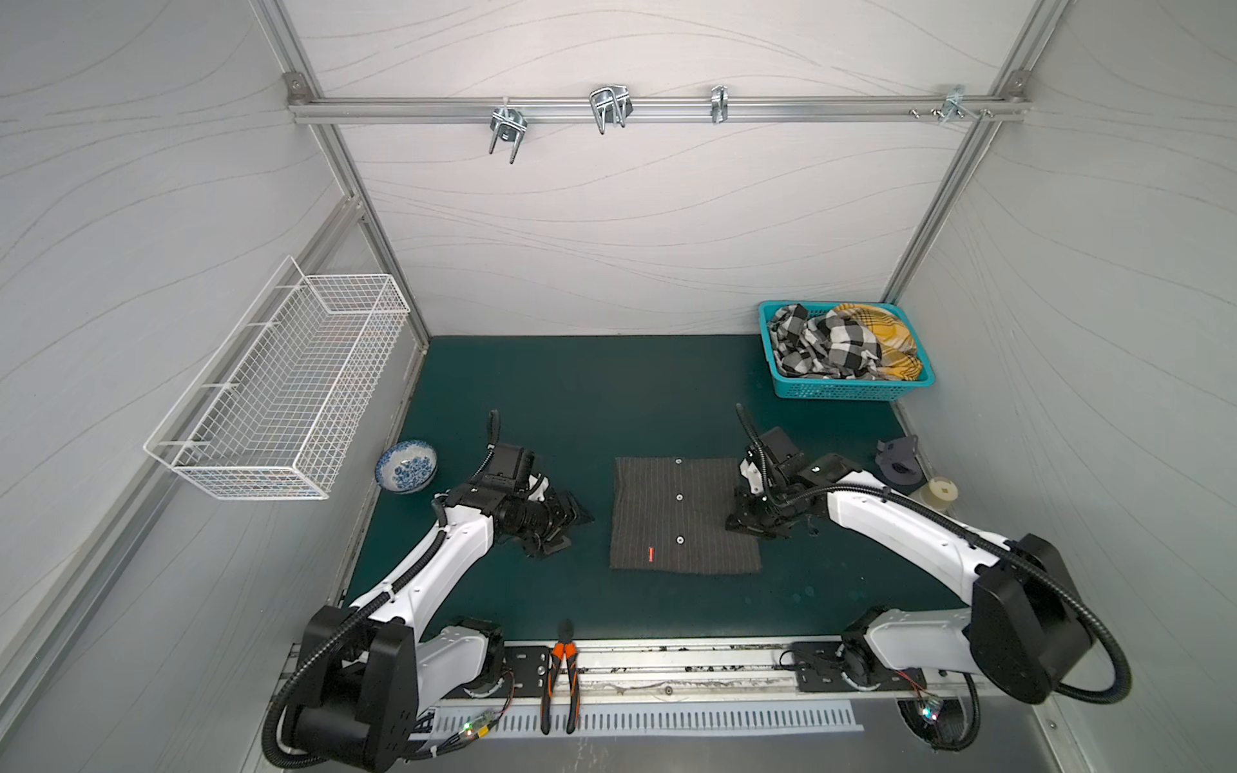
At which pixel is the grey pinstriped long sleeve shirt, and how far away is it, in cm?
(660, 524), 88.1 cm
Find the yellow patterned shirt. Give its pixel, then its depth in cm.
(896, 346), 108.3 cm
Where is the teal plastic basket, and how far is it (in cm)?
(786, 388), 107.2 cm
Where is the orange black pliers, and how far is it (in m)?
(565, 647), 0.766 m
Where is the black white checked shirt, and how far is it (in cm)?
(833, 344), 105.1 cm
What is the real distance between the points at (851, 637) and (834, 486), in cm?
27.0
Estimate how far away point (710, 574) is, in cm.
84.2
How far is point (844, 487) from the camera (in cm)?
58.5
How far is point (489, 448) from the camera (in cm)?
70.6
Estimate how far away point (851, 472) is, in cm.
60.4
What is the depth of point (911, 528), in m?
0.51
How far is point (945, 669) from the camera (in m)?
0.54
